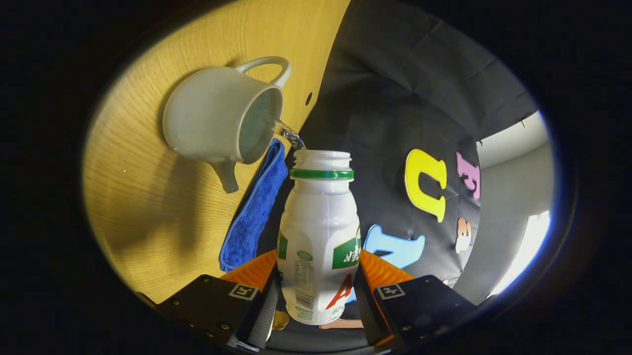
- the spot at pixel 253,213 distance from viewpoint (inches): 12.4
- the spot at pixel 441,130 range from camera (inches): 22.9
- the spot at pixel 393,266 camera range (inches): 3.6
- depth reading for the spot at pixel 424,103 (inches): 21.6
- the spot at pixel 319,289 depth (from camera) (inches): 3.1
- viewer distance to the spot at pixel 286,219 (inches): 3.5
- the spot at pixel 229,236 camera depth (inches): 10.8
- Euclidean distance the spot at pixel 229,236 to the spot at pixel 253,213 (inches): 3.1
